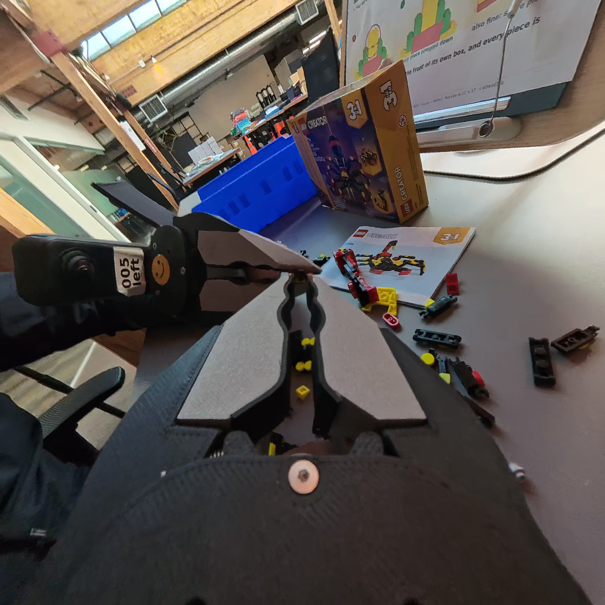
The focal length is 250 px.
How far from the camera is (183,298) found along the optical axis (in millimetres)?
206

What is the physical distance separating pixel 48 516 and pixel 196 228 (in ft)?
1.171

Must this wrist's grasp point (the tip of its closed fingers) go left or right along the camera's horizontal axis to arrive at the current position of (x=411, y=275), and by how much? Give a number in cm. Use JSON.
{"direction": "right", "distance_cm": 10.0}

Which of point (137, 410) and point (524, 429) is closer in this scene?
point (137, 410)

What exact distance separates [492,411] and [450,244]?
0.506ft

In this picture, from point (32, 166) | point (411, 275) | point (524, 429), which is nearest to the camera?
point (524, 429)

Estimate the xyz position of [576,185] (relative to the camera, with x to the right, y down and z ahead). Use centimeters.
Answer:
(23.6, -10.1, 21.9)

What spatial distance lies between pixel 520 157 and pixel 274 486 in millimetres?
389

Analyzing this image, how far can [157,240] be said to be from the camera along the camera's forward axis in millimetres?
215

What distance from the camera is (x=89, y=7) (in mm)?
3608

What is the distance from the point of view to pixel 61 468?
32.9 cm

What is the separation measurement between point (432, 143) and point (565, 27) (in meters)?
0.101

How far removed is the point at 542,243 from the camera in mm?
193

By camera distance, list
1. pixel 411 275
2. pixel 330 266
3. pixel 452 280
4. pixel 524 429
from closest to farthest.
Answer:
pixel 524 429, pixel 452 280, pixel 411 275, pixel 330 266

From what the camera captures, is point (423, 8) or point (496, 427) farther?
point (423, 8)

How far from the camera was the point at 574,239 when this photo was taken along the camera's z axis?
0.600ft

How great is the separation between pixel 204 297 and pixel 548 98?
0.294 m

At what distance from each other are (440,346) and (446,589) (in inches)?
6.12

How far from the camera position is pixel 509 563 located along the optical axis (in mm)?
40

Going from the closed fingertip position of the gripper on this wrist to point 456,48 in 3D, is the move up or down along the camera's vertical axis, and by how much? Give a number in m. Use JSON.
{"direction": "up", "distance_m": 0.219}

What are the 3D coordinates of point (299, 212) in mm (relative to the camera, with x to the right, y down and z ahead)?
(-6, -172, 485)

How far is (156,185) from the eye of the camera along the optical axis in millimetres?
4581

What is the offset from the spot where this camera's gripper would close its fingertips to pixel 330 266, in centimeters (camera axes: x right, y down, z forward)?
(3.3, -2.8, 14.6)

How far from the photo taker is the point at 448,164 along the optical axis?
1.126ft

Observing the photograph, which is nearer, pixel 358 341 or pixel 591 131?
pixel 358 341

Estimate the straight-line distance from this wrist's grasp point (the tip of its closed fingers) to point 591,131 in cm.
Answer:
34.0

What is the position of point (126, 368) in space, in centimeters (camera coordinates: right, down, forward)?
(-133.4, 50.0, 192.4)
